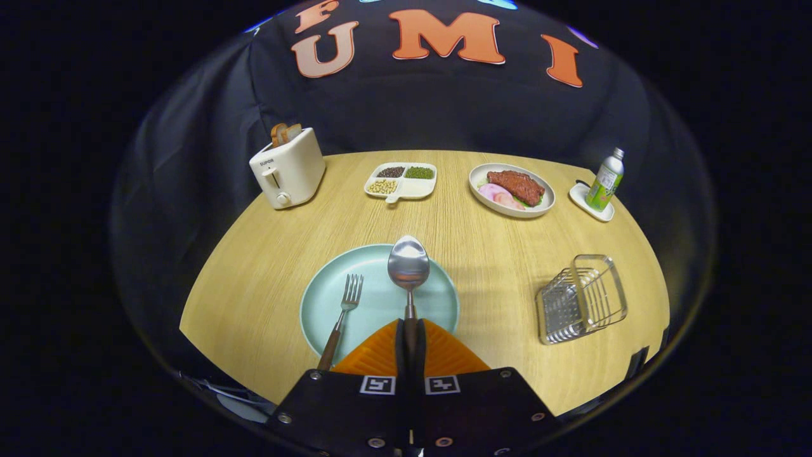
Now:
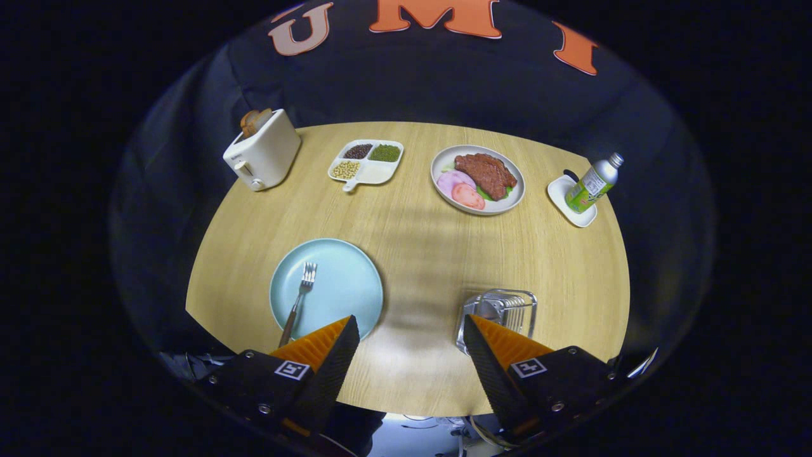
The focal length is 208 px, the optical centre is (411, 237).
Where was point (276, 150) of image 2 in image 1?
[307, 165]
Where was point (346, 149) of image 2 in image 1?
[378, 170]
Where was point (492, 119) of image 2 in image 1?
[504, 145]
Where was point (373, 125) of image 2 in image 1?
[398, 152]
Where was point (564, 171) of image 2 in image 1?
[576, 181]
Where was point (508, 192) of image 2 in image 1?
[540, 198]
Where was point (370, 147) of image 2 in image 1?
[403, 169]
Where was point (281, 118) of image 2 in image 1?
[311, 134]
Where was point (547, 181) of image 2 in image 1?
[566, 189]
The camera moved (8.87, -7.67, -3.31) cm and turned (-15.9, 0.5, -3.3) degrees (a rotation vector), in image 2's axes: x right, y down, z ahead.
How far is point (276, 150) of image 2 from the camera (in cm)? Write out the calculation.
In image 1: (307, 165)
Lens distortion: too large to triangulate
Depth ≈ 38.3 cm
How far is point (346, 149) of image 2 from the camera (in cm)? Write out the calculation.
In image 1: (378, 170)
Lens distortion: too large to triangulate
Depth ≈ 46.4 cm
